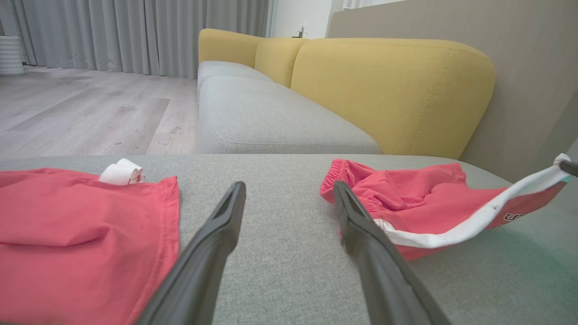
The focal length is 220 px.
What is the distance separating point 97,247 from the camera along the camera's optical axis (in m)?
0.14

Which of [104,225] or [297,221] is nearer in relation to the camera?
[104,225]

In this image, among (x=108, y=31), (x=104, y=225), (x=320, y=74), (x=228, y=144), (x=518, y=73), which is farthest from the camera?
(x=108, y=31)

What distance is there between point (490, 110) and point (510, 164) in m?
0.20

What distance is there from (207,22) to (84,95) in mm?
1924

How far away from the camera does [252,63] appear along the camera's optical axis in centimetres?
253.9

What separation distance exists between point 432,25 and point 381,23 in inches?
13.69

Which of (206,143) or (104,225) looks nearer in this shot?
(104,225)

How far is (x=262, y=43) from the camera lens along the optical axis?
7.545 feet

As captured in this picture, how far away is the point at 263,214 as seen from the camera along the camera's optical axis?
0.25 meters

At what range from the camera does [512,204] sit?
0.773 ft

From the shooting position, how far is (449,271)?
0.22 m

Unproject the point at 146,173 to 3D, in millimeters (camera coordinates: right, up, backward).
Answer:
(-193, -1, -294)

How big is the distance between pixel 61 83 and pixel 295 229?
2.90 meters

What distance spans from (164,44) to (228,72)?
208.2cm

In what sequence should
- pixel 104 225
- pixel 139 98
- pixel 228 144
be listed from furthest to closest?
pixel 139 98
pixel 228 144
pixel 104 225

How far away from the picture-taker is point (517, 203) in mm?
236

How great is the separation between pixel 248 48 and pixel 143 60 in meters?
1.55

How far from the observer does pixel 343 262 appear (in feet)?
0.68

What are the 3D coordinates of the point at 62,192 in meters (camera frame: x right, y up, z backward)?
(-0.203, -0.018, -0.188)

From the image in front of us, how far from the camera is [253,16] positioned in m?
3.09

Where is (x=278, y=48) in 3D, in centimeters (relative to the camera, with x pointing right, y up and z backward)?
(-8.7, 101.2, -177.8)

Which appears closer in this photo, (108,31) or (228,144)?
(228,144)
